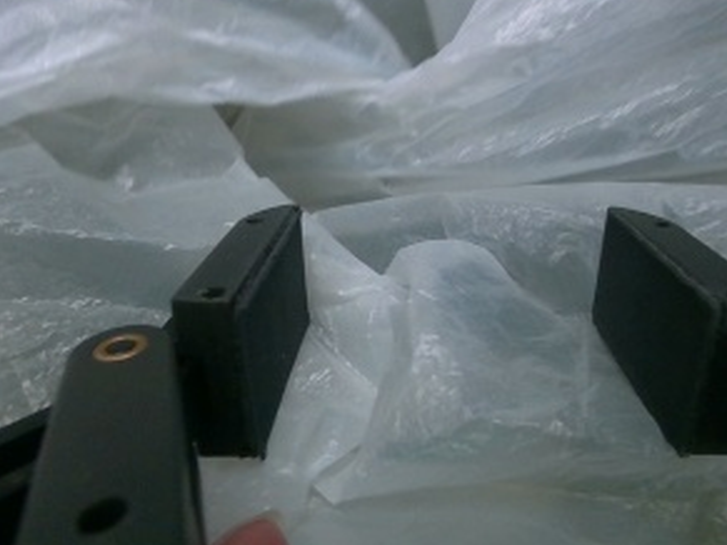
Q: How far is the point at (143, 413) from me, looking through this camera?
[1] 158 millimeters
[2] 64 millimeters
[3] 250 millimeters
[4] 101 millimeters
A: 2
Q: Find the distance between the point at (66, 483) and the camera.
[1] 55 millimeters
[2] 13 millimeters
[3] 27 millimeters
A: 1
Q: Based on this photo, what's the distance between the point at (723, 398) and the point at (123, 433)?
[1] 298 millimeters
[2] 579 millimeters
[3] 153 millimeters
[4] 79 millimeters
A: 4
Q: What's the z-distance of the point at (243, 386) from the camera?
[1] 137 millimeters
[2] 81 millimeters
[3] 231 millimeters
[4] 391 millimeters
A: 2
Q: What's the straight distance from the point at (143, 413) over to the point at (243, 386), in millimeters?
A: 19 millimeters
